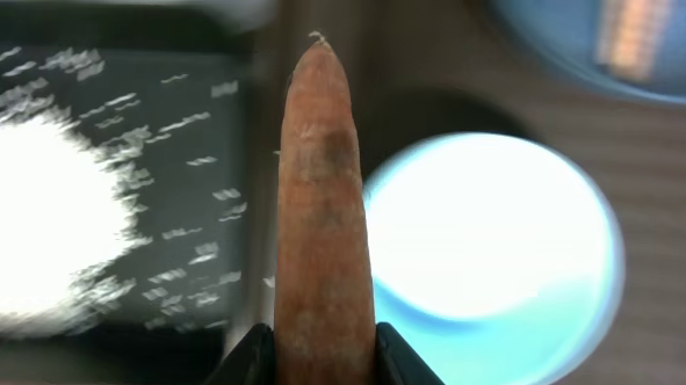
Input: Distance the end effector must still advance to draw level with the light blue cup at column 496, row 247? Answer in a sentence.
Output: For the fingertips to be even with the light blue cup at column 496, row 247, the arm must advance 11.0 cm.
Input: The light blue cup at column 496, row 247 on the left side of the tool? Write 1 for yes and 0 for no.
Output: 0
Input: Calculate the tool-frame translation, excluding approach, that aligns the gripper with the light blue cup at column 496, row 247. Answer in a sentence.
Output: Aligning the claw with the light blue cup at column 496, row 247 in gripper coordinates takes 10.1 cm to the right and 4.0 cm down.
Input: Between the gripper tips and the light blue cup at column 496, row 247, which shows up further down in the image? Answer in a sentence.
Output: In the image, the gripper tips appear further down.
